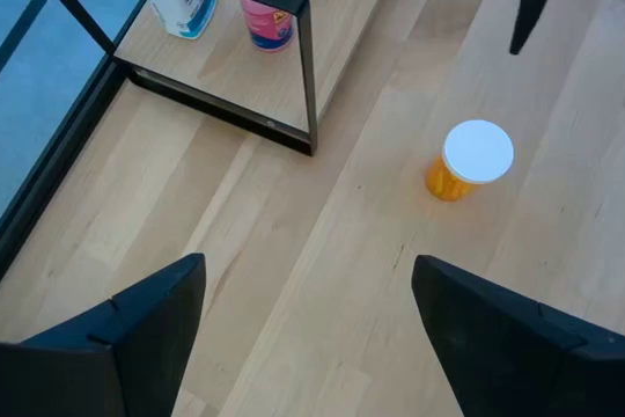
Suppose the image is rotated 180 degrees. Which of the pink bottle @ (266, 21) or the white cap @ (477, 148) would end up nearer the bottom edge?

the pink bottle

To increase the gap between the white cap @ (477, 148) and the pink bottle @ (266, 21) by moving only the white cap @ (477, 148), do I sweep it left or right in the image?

right

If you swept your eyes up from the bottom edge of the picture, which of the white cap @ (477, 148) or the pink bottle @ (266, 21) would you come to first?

the white cap

